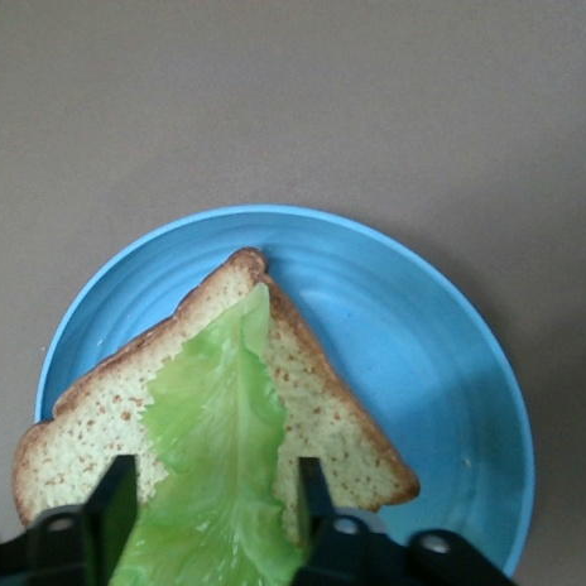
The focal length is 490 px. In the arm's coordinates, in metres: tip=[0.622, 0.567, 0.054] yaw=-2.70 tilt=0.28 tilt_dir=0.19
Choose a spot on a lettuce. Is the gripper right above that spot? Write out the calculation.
Lettuce: pixel (207, 543)
Spot straight below the gripper: (233, 466)
Gap right in the image ~ -0.008 m
Gap up in the image ~ -0.027 m
Image right, in the arm's axes = (cos(yaw), sin(yaw)) = (cos(-2.70), sin(-2.70)) = (-0.904, -0.427)
Image up, in the arm's axes = (-sin(yaw), cos(yaw)) = (0.427, -0.904)
Move = gap right * image right + gap up * image up = -0.008 * (-0.904, -0.427) + (-0.027) * (0.427, -0.904) = (-0.004, 0.028) m
New position = tip + move = (0.622, 0.567) + (-0.004, 0.028) = (0.618, 0.595) m
Length of the move = sqrt((-0.004)**2 + 0.028**2) = 0.028 m
Lined up (within 0.02 m)? 0.028 >= 0.02, so no
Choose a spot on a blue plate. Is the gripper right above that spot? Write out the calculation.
Blue plate: pixel (398, 331)
Spot straight below the gripper: (233, 466)
Gap right in the image ~ 0.059 m
Gap up in the image ~ 0.047 m
Image right, in the arm's axes = (cos(yaw), sin(yaw)) = (cos(-2.70), sin(-2.70)) = (-0.904, -0.427)
Image up, in the arm's axes = (-sin(yaw), cos(yaw)) = (0.427, -0.904)
Move = gap right * image right + gap up * image up = 0.059 * (-0.904, -0.427) + 0.047 * (0.427, -0.904) = (-0.033, -0.068) m
New position = tip + move = (0.622, 0.567) + (-0.033, -0.068) = (0.589, 0.499) m
Length of the move = sqrt((-0.033)**2 + (-0.068)**2) = 0.076 m
Lined up (within 0.02 m)? 0.076 >= 0.02, so no
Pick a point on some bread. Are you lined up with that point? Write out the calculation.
Bread: pixel (65, 454)
Spot straight below the gripper: (233, 466)
Gap right in the image ~ -0.070 m
Gap up in the image ~ 0.000 m
Image right, in the arm's axes = (cos(yaw), sin(yaw)) = (cos(-2.70), sin(-2.70)) = (-0.904, -0.427)
Image up, in the arm's axes = (-sin(yaw), cos(yaw)) = (0.427, -0.904)
Move = gap right * image right + gap up * image up = -0.070 * (-0.904, -0.427) + 0.000 * (0.427, -0.904) = (0.063, 0.030) m
New position = tip + move = (0.622, 0.567) + (0.063, 0.030) = (0.685, 0.597) m
Length of the move = sqrt(0.063**2 + 0.030**2) = 0.070 m
Lined up (within 0.02 m)? 0.070 >= 0.02, so no
